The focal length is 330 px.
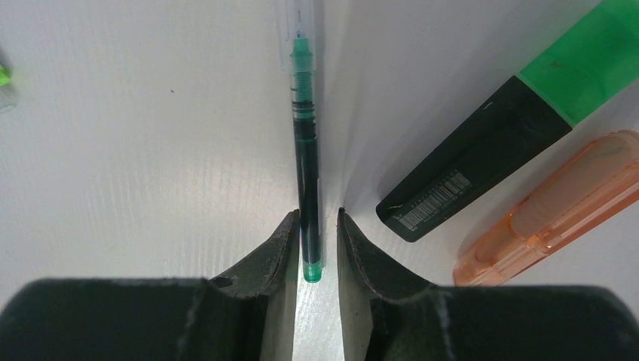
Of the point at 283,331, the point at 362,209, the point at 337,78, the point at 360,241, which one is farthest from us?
the point at 362,209

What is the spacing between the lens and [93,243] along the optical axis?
198 mm

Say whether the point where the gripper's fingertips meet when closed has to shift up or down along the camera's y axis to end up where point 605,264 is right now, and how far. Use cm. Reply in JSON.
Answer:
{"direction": "down", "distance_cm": 2.0}

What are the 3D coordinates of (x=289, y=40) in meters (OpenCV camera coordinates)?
(-0.013, -0.054, 0.125)

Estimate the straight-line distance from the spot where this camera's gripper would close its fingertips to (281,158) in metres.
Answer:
0.032

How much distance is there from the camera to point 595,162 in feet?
0.350

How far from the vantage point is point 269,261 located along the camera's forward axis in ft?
0.289

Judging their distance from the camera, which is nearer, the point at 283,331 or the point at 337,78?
the point at 283,331

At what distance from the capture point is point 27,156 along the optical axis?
0.580ft

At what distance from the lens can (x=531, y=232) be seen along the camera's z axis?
0.119 metres

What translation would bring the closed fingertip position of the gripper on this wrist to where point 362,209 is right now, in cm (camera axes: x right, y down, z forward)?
(2.0, -0.3, 0.2)

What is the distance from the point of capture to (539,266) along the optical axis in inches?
5.81

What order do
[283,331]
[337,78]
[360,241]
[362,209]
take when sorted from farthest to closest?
1. [362,209]
2. [337,78]
3. [360,241]
4. [283,331]

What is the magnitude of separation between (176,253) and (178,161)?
6.1 cm

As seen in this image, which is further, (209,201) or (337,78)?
(209,201)

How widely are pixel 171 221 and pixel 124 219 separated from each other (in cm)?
3.0

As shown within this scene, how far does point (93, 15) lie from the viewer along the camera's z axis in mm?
135

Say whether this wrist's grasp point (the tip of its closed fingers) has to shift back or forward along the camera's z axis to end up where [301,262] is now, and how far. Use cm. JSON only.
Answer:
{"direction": "forward", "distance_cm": 2.2}

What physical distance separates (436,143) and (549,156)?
0.043 meters

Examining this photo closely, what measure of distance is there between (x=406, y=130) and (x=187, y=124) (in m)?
0.098

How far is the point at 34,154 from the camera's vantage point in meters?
0.175

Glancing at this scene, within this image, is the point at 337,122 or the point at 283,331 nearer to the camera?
the point at 283,331

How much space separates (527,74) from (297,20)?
0.269 feet

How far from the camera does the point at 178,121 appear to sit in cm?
14.9

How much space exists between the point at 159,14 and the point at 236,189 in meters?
0.081

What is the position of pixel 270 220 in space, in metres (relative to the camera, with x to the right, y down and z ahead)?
(-0.026, 0.020, 0.164)

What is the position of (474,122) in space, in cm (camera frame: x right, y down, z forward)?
(5.4, -2.1, 11.6)
